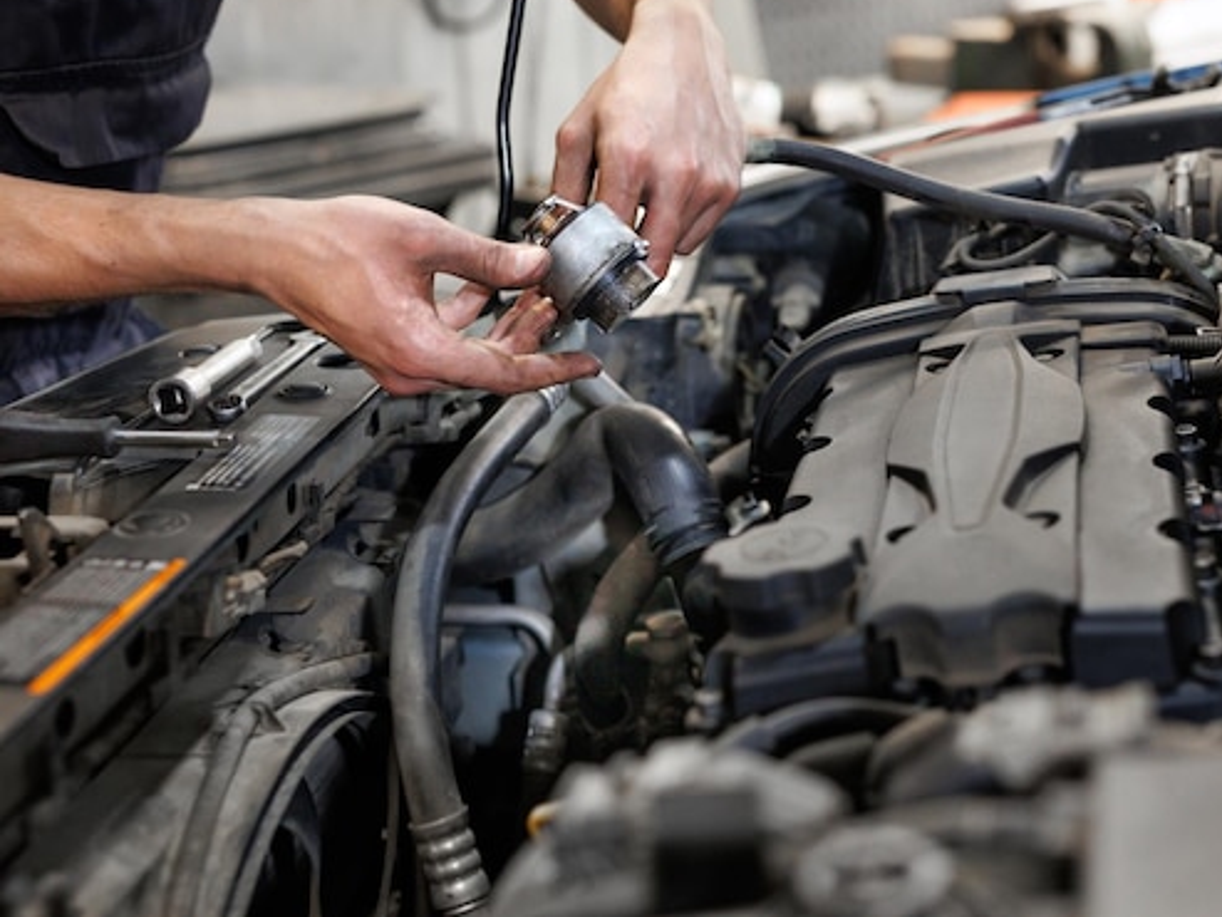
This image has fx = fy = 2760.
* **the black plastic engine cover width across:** 0.33 m
